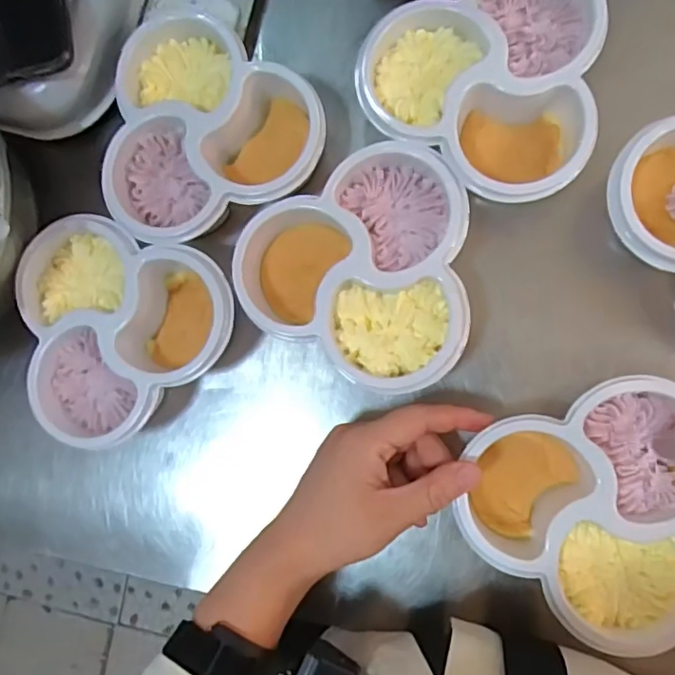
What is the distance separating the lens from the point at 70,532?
1.296 feet

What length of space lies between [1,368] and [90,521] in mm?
128

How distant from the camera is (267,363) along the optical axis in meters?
0.391

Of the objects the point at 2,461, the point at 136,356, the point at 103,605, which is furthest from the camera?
the point at 103,605

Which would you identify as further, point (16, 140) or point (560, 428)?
point (16, 140)

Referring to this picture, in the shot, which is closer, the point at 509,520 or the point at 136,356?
the point at 509,520

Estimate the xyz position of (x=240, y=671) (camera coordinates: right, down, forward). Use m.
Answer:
(-0.048, 0.166, 0.283)

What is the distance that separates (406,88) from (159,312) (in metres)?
0.211

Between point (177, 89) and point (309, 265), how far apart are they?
14.6cm

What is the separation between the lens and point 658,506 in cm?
30.6

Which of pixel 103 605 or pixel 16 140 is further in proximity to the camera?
pixel 103 605

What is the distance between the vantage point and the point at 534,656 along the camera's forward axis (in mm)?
289

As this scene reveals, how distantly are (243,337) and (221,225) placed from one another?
0.251 feet

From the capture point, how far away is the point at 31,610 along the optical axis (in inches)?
47.19

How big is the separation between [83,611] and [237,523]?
1.015 meters

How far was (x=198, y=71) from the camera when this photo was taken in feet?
1.233

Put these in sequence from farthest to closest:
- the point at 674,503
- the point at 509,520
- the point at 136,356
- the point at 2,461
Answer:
the point at 2,461 > the point at 136,356 > the point at 509,520 > the point at 674,503

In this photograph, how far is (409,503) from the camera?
304 mm

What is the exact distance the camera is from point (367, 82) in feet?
1.110

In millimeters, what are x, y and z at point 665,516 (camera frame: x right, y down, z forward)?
(178, 97, 304)

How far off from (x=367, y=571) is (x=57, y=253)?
28.6 centimetres

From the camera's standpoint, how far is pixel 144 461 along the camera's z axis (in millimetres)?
392

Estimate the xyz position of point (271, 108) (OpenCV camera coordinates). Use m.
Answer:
(-0.044, -0.151, 0.380)
